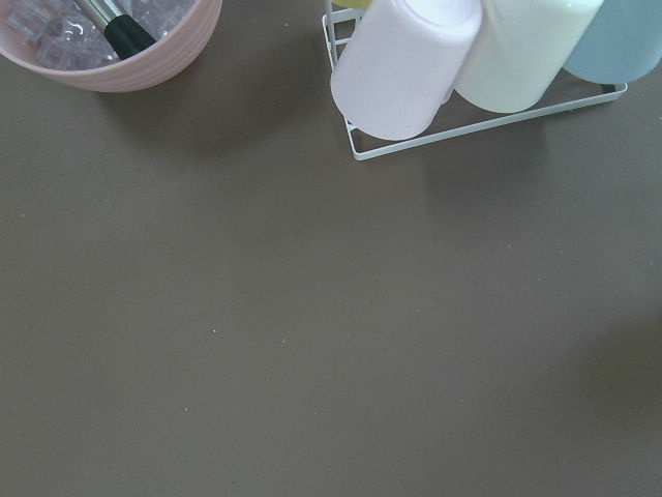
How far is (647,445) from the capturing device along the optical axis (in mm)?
360

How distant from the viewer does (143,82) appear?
0.375 metres

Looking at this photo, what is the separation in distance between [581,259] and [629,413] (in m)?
0.122

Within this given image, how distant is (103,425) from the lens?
0.394 m

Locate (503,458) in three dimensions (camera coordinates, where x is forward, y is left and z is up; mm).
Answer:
(366, -131, -158)

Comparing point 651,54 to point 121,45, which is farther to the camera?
point 121,45

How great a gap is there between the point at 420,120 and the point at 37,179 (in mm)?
343

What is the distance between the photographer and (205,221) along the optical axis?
41.2 centimetres

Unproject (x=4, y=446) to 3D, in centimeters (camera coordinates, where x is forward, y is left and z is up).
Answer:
(39.7, 27.2, -16.3)

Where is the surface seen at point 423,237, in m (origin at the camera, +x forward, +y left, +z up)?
(0.395, -0.076, 0.011)

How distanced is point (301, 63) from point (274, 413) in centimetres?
29.9

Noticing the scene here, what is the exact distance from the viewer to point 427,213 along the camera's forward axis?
398 mm

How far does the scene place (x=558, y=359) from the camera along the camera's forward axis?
374 mm

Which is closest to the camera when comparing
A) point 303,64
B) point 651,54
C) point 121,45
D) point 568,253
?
point 651,54

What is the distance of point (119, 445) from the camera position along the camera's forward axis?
0.390m

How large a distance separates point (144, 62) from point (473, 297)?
305mm

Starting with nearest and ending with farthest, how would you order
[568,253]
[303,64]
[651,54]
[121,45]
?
1. [651,54]
2. [121,45]
3. [568,253]
4. [303,64]

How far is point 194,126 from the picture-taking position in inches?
16.71

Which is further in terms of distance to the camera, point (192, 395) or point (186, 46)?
point (192, 395)

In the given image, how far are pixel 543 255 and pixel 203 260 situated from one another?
27.9 cm

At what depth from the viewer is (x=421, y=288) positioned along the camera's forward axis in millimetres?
390

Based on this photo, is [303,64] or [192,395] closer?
[192,395]

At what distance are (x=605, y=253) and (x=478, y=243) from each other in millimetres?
100
